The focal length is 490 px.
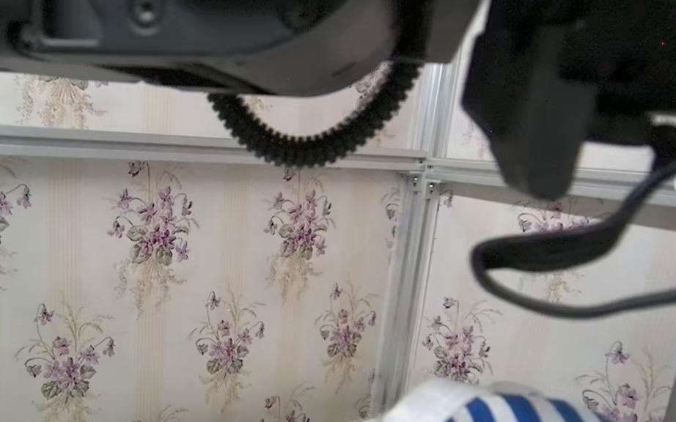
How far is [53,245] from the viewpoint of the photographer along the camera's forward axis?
530 millimetres

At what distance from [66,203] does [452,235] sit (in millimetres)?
595

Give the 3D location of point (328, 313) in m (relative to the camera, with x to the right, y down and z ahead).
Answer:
(-0.021, 0.158, 0.819)

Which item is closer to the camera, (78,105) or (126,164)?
(78,105)

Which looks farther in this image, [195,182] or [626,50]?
[195,182]

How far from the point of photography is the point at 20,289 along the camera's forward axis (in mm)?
509

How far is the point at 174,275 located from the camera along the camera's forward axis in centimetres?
64.0

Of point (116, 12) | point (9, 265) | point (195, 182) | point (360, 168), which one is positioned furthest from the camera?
point (360, 168)

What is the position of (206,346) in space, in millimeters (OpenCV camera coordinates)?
(-191, 184, 685)

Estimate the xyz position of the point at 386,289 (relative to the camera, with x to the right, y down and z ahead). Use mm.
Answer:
(74, 127, 888)

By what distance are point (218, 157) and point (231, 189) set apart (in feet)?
0.207

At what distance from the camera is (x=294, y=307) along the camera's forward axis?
77.5 cm

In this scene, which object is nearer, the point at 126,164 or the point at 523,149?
the point at 523,149

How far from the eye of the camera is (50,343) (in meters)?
0.538

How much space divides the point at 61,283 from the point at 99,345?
9.6 cm

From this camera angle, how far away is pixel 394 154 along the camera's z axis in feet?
2.668

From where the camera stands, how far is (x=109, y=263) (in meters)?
0.579

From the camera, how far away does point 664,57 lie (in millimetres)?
92

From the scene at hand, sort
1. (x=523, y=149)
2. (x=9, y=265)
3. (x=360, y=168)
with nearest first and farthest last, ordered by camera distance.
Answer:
(x=523, y=149) < (x=9, y=265) < (x=360, y=168)

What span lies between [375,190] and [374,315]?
201 millimetres

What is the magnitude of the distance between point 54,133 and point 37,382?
0.958ft

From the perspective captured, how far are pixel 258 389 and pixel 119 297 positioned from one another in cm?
27.6

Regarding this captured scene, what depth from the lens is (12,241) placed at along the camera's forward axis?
49.8 cm
